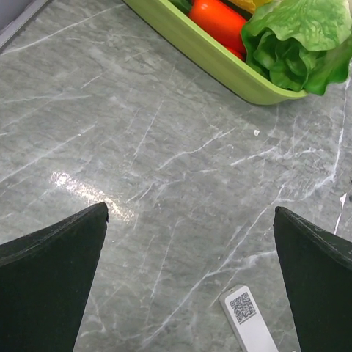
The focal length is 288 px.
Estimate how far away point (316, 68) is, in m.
0.344
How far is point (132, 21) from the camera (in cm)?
40.0
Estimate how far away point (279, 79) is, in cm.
36.8
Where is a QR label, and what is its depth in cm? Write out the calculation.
Pixel: (243, 305)
Edge pixels: (237, 298), (248, 319)
Size in pixels = √((248 - 237)² + (319 - 298)²) = 24 px
Physical size ≈ 2.7 cm
Depth = focal length · physical size / size in pixels = 288 · 2.7 / 24 = 32.4 cm
